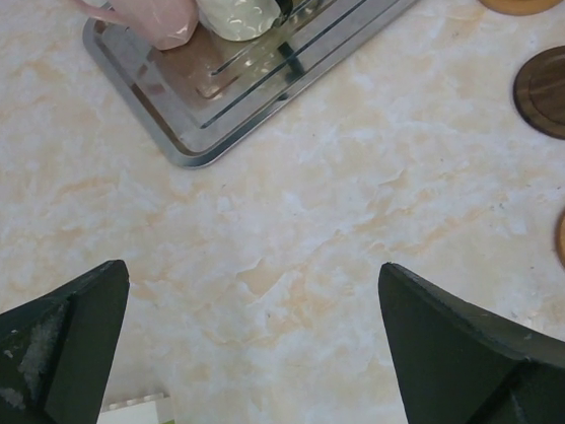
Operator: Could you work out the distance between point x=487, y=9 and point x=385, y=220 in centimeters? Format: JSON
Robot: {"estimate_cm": 23.1}
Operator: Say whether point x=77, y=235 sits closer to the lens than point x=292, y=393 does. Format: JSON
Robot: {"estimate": false}
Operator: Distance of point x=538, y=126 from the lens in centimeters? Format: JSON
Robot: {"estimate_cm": 38.5}
